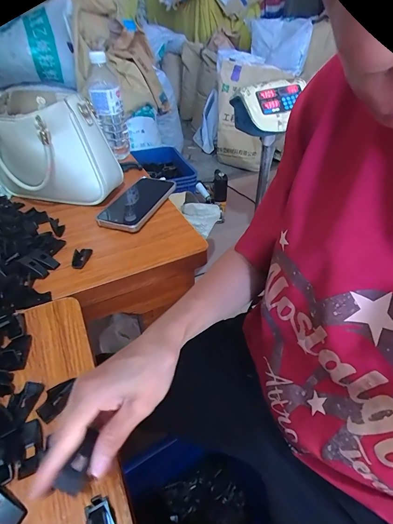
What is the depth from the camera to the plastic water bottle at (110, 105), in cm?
65.7
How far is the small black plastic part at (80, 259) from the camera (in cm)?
43.7
